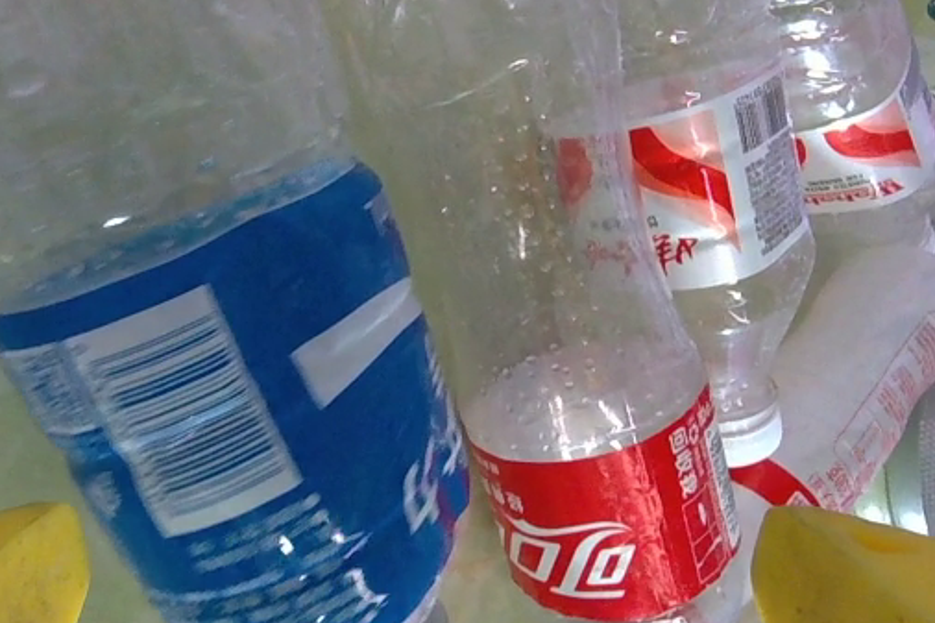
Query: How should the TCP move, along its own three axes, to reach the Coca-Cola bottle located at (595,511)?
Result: Right: 4.0 centimeters, down: 5.4 centimeters, forward: 4.7 centimeters
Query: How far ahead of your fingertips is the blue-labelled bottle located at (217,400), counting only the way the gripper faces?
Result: 0.9 centimeters
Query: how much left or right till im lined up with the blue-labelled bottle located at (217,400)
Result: Left: 2.8 centimeters
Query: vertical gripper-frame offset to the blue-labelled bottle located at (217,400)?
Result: Up: 0.9 centimeters
